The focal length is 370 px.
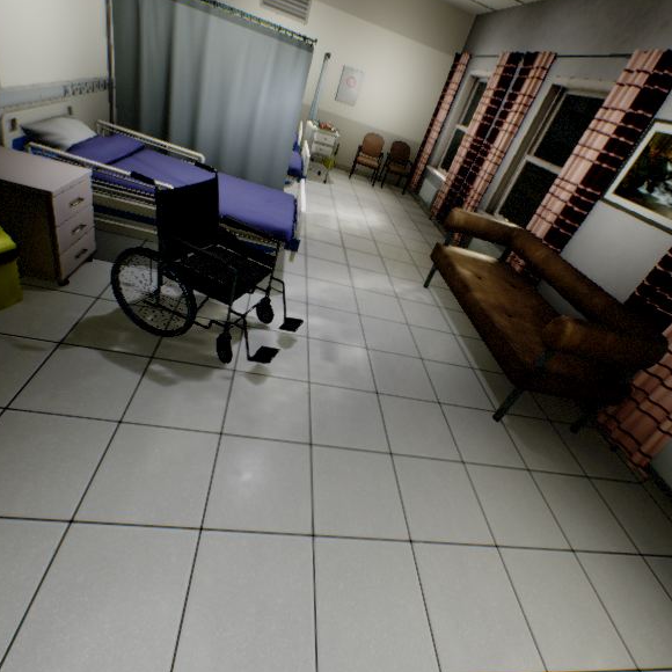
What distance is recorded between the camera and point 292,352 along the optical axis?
2741 mm

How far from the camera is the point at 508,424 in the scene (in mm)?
2824

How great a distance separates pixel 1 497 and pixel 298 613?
1271 millimetres

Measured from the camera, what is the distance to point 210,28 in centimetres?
334

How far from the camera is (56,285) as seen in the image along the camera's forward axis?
256 cm

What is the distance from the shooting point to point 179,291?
2.92 meters

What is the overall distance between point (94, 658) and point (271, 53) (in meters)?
4.39

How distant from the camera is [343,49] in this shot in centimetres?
686

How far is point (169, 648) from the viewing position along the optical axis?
4.33ft

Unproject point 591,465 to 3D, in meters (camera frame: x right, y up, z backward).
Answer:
(1.87, -0.94, -2.74)

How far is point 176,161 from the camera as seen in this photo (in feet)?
11.0

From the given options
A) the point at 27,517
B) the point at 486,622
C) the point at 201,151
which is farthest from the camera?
the point at 201,151

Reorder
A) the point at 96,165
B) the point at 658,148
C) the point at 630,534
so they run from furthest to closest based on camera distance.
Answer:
the point at 658,148, the point at 96,165, the point at 630,534

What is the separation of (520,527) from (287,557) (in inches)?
53.1

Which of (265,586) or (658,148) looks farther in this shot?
(658,148)

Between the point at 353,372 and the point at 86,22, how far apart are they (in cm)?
378

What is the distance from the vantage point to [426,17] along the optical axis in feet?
21.9

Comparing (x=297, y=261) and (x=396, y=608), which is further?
(x=297, y=261)

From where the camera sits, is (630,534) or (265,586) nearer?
(265,586)

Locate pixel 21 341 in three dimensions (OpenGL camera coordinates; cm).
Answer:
(-179, -3, -212)

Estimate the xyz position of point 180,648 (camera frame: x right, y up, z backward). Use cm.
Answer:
(-54, -108, -133)

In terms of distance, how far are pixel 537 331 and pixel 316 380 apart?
5.97ft

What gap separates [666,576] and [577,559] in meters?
0.59
